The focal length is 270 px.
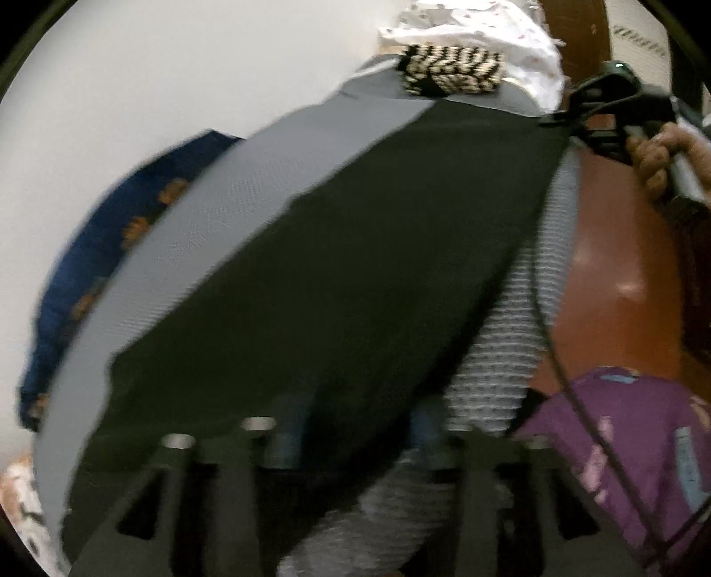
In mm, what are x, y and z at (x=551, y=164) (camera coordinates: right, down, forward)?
(182, -127, 184)

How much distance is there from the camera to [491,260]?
146 mm

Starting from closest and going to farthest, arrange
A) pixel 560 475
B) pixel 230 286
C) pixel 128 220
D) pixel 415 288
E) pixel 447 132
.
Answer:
1. pixel 560 475
2. pixel 415 288
3. pixel 230 286
4. pixel 447 132
5. pixel 128 220

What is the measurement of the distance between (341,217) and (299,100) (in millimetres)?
577

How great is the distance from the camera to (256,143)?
1.422ft

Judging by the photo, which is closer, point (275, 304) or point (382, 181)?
point (275, 304)

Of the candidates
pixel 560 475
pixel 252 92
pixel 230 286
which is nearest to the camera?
pixel 560 475

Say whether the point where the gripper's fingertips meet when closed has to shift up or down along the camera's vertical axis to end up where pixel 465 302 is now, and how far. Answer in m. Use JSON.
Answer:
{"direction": "up", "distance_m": 0.034}

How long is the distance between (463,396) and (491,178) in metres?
0.17

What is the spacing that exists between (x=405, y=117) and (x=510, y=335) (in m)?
0.34

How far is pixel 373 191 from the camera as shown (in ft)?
0.70

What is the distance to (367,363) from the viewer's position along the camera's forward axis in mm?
132

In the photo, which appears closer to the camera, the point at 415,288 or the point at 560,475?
the point at 560,475

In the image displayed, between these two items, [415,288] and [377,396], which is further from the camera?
[415,288]

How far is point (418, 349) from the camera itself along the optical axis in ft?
0.42

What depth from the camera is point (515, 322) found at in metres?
0.13

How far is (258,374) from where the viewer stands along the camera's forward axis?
0.15 metres

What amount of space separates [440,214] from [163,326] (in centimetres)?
24.7

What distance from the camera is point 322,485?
4.05 inches

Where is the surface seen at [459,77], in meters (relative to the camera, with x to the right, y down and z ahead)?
(0.224, -0.486, 0.414)

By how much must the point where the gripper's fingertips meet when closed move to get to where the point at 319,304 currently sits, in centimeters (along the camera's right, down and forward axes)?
(-2.1, -3.3, 3.4)

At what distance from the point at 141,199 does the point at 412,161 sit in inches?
17.75

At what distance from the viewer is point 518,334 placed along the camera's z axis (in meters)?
0.12

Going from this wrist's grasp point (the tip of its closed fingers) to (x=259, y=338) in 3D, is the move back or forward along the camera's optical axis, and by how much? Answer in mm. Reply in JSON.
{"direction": "forward", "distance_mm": 33}

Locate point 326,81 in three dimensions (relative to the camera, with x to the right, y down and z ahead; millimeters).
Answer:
(-78, -595, 566)

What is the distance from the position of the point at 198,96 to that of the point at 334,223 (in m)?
0.52

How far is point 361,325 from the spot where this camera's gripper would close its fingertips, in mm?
28
